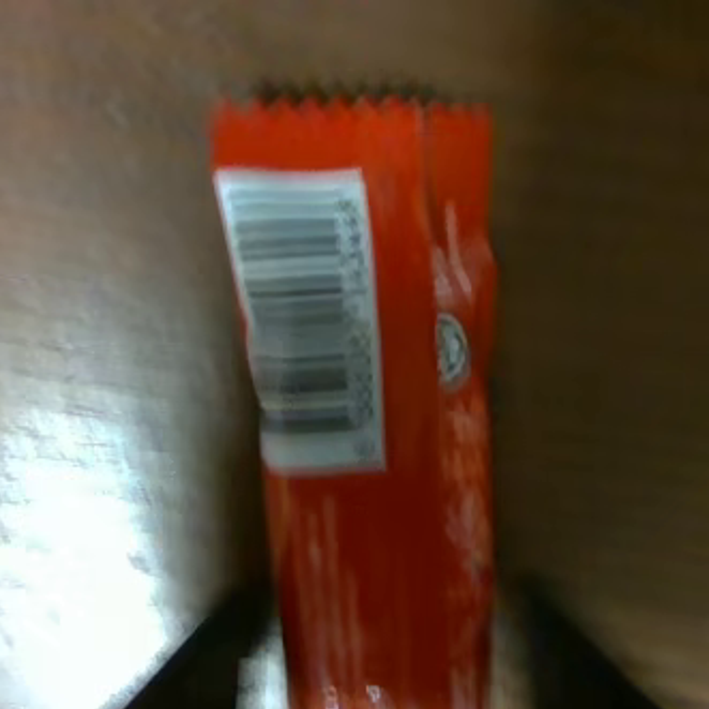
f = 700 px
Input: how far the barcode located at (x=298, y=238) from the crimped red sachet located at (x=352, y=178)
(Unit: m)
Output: 0.01 meters
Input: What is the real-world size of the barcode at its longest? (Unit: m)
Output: 0.03 meters
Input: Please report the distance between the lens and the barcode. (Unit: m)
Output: 0.08 meters
